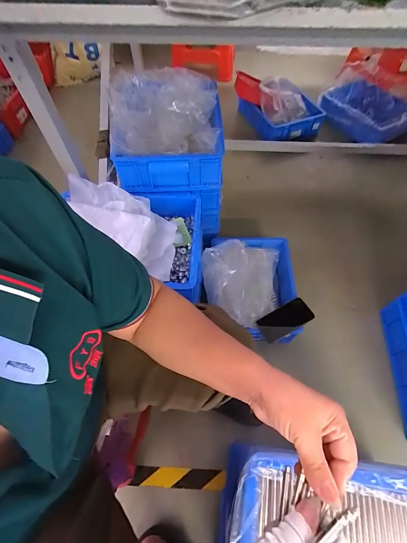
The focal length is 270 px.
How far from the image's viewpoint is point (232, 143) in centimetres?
114.6

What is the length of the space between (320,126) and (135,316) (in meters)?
1.52

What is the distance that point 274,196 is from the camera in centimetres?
138.9

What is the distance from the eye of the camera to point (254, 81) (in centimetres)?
129.8

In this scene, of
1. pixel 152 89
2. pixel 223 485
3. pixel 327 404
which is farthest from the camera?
pixel 152 89

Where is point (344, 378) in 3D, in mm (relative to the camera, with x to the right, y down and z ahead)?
(445, 339, 844)

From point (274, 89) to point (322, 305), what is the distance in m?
1.11

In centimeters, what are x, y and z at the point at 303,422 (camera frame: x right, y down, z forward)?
(9.6, 14.6, 25.9)

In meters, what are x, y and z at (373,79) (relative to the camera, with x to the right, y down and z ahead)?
(0.916, -1.033, 1.441)

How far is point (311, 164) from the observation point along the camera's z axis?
127.1 cm

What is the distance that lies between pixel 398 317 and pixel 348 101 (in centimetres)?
141.4

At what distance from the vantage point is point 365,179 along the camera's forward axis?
127.0 centimetres

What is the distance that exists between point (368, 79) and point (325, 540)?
190.9cm

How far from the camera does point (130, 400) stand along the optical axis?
44.5 cm

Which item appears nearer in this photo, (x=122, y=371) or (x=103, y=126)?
(x=122, y=371)

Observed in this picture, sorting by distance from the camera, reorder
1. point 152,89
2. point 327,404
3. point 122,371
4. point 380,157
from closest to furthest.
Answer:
1. point 327,404
2. point 122,371
3. point 152,89
4. point 380,157

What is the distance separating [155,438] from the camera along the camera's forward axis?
0.76 meters

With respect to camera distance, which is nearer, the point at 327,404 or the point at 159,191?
the point at 327,404

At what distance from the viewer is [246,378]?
0.30 metres

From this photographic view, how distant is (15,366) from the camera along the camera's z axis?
172 mm

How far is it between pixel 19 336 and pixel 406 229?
5.300 ft

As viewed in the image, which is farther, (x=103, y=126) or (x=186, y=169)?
(x=103, y=126)

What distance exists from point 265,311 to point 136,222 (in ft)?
1.46
